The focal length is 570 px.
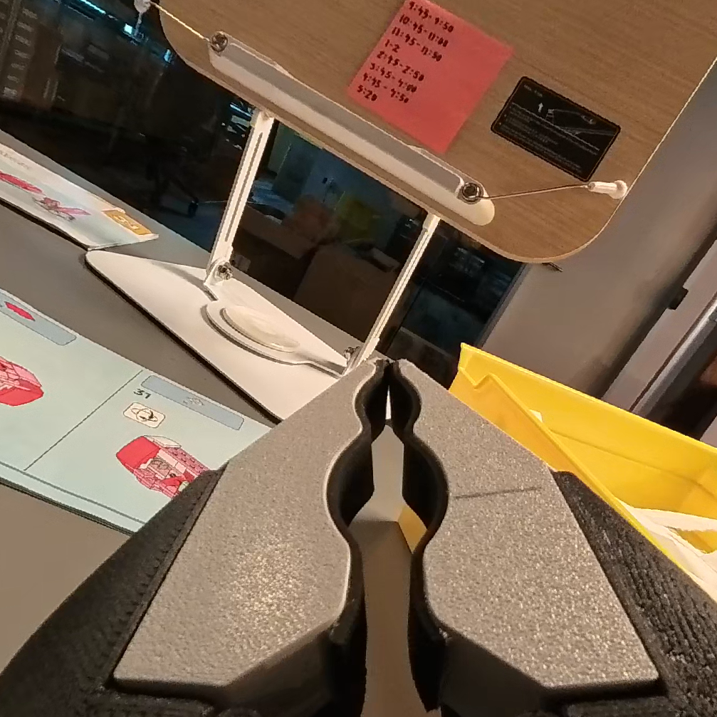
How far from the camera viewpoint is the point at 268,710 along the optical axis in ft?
0.209

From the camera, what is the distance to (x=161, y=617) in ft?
0.231

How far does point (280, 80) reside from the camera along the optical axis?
0.382 m

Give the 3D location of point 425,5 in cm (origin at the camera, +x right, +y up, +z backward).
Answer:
(4.5, 22.2, -39.2)

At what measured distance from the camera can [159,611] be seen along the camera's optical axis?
0.071 meters

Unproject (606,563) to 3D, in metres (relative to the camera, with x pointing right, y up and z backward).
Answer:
(0.034, -0.029, -0.075)

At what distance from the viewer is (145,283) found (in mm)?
427

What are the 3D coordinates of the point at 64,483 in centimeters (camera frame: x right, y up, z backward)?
(-10.7, -4.8, -21.3)

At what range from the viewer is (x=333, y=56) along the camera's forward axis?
15.69 inches

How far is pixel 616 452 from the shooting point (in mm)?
324

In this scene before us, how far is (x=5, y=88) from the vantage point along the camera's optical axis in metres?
3.481

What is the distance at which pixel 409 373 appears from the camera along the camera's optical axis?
123mm
